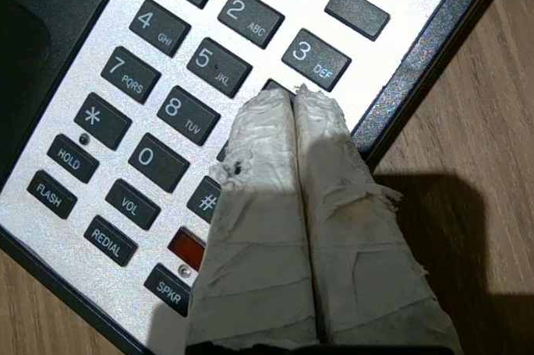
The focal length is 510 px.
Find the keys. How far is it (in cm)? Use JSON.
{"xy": [214, 65], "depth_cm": 12.7}
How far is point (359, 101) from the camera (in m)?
0.120
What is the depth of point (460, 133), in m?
0.155
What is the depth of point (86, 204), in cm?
13.6
